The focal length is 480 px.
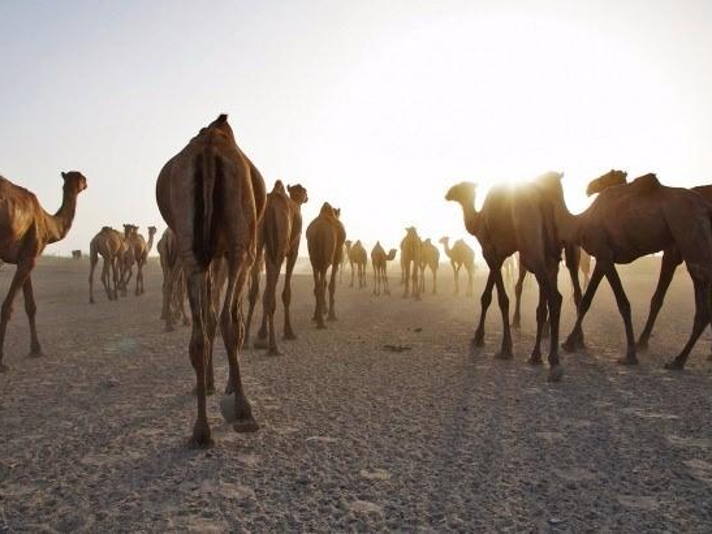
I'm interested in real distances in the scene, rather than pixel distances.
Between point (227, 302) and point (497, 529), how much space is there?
112 inches

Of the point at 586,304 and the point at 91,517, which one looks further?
the point at 586,304

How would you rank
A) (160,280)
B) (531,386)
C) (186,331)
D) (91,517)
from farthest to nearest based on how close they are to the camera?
1. (160,280)
2. (186,331)
3. (531,386)
4. (91,517)

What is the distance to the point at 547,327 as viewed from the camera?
1098 cm

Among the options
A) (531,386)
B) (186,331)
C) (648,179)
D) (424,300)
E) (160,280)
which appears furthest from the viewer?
(160,280)

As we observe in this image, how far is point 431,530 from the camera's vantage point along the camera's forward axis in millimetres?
2582

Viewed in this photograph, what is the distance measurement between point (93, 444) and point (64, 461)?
0.35 m

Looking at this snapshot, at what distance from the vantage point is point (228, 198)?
13.8 feet

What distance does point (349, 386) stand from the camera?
19.2 feet

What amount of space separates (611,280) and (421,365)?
3.58 meters

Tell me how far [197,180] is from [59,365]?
4.82 meters

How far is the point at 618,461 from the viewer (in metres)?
3.54

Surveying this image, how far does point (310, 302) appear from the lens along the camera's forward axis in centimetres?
1963

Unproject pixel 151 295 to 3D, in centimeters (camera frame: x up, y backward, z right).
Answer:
(-137, -2329, -1002)

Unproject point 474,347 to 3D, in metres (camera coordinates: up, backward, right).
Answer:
(-1.49, -8.90, 2.21)

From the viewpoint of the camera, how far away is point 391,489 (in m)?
3.07

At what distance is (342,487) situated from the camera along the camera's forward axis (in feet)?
10.1

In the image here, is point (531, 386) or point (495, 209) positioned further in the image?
point (495, 209)

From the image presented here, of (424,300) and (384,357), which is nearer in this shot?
(384,357)

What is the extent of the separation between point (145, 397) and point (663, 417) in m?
5.36

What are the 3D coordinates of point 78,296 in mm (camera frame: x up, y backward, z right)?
(-1357, -21961, -12831)

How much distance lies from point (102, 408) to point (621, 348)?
8.47m

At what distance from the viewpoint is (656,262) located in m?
62.5
